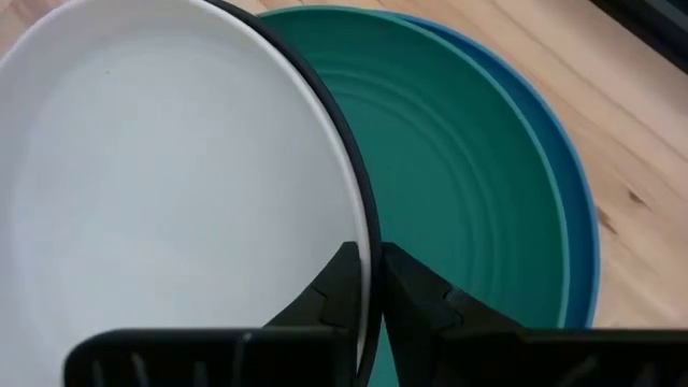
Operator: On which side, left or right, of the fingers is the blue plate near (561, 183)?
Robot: right
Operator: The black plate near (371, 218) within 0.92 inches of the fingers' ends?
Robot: Yes.
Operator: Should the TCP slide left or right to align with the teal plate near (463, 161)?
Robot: right
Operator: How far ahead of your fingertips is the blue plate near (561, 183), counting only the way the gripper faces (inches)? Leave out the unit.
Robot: 2.7
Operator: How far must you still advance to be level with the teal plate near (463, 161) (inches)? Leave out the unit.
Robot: 3.5
